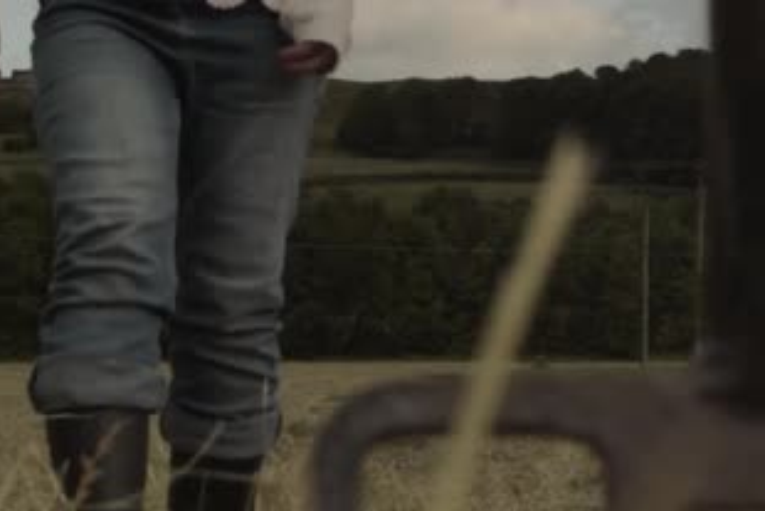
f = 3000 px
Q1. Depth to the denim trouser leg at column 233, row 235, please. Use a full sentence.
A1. In camera coordinates, the denim trouser leg at column 233, row 235 has a depth of 4.63 meters.

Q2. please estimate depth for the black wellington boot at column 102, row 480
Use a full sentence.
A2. The camera is separated from the black wellington boot at column 102, row 480 by 4.48 meters.

